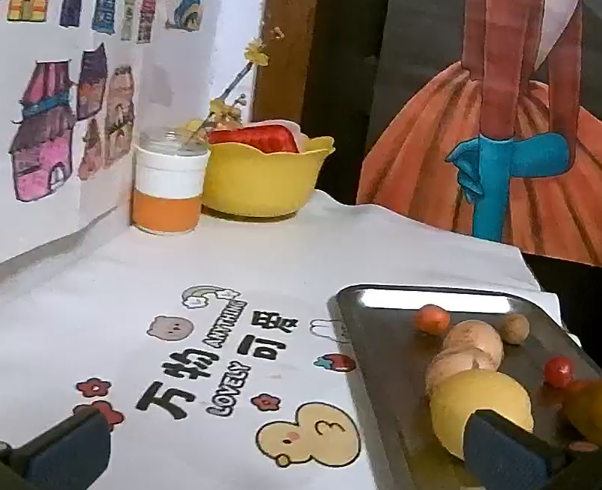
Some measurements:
depth offset the surface at (178,374) relative to the surface at (349,480) (centimetres)	7
depth offset the surface at (282,136) relative to the surface at (596,412) (centimetres)	36
depth offset the surface at (301,47) relative to the surface at (216,289) (centimetres)	30
